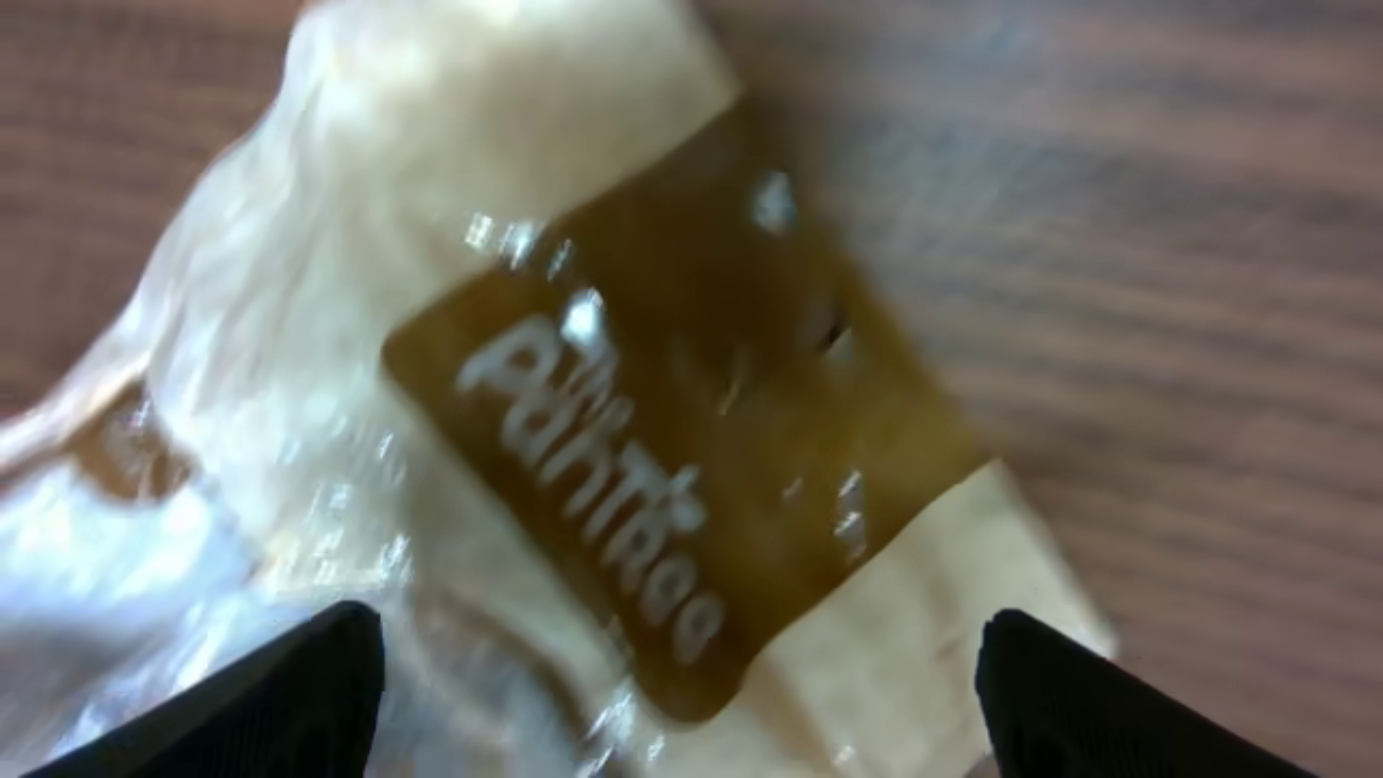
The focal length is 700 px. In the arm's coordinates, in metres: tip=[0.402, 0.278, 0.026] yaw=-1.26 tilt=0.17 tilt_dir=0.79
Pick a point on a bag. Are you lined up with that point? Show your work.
Bag: at (651, 435)
Where the gripper would land: (695, 558)
Offset right in the picture ≈ -0.008 m
Offset up in the picture ≈ 0.021 m
Picture right, in the arm's axes = (cos(yaw), sin(yaw)) = (cos(-1.26), sin(-1.26)) = (0.306, -0.952)
Picture up, in the arm's axes = (-sin(yaw), cos(yaw)) = (0.952, 0.306)
Move = offset right × picture right + offset up × picture up = -0.008 × (0.306, -0.952) + 0.021 × (0.952, 0.306) = (0.018, 0.014) m
Target = tip + move = (0.402, 0.278) + (0.018, 0.014) = (0.420, 0.292) m
Length of the move = √(0.018² + 0.014²) = 0.023 m
Lined up (within 0.02 m)? 0.023 ≥ 0.02, so no
